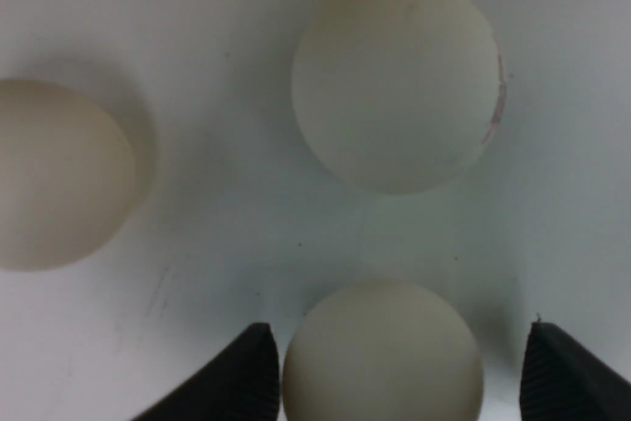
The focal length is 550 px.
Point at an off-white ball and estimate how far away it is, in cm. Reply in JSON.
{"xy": [383, 376], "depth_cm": 9.9}
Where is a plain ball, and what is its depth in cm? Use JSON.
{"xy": [64, 154], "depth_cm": 11.5}
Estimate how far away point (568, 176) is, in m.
0.127
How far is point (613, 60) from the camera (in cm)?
12.4
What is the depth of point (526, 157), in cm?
12.8
